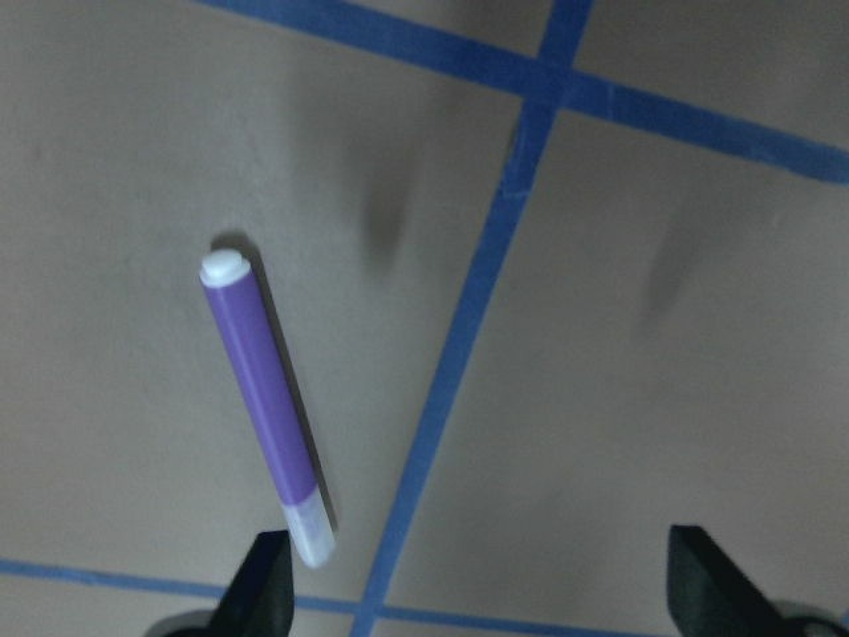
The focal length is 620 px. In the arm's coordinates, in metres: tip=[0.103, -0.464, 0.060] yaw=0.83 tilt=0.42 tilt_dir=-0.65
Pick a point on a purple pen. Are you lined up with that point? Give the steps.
Purple pen: at (228, 279)
Going straight down, the gripper lands at: (454, 384)
Gap right in the picture ≈ -0.067 m
Gap up in the picture ≈ 0.051 m
Picture right, in the arm's axes = (cos(yaw), sin(yaw)) = (cos(0.83), sin(0.83)) = (0.675, 0.738)
Picture up, in the arm's axes = (-sin(yaw), cos(yaw)) = (-0.738, 0.675)
Move = gap right · picture right + gap up · picture up = -0.067 · (0.675, 0.738) + 0.051 · (-0.738, 0.675) = (-0.083, -0.015) m
Goal = tip + move = (0.103, -0.464) + (-0.083, -0.015) = (0.020, -0.479) m
Length of the move = √((-0.083)² + (-0.015)²) = 0.084 m
Lined up (within 0.02 m)? 0.084 ≥ 0.02, so no
